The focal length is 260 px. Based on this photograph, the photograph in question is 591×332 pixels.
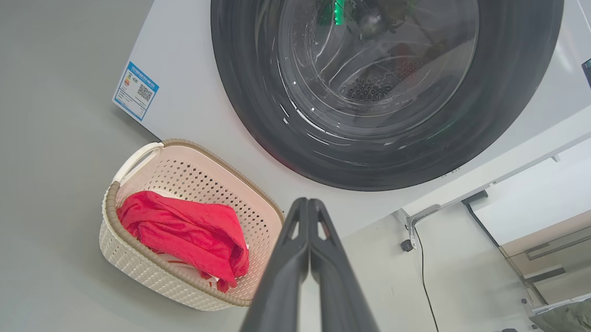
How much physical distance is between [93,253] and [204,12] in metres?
0.42

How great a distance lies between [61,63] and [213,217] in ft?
1.29

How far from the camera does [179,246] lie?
408 millimetres

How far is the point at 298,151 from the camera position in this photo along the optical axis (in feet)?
1.59

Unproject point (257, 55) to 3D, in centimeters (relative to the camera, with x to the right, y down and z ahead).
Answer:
(-6.2, -18.1, 42.9)

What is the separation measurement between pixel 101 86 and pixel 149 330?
0.46 metres

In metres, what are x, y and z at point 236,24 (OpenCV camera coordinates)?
(-0.091, -0.221, 0.407)

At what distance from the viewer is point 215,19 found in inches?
16.22

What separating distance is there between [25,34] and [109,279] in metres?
0.44

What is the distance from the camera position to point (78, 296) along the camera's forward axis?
13.42 inches

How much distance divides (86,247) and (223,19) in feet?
1.32

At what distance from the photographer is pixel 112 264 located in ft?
1.27

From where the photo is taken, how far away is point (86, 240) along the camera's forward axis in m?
0.38

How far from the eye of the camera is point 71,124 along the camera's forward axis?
436 mm

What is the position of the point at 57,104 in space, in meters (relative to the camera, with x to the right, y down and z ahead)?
(-0.400, -0.103, 0.431)

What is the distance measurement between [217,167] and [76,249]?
248mm

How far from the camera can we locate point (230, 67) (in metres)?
0.44

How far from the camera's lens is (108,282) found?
375mm

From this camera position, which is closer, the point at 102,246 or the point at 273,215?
the point at 102,246
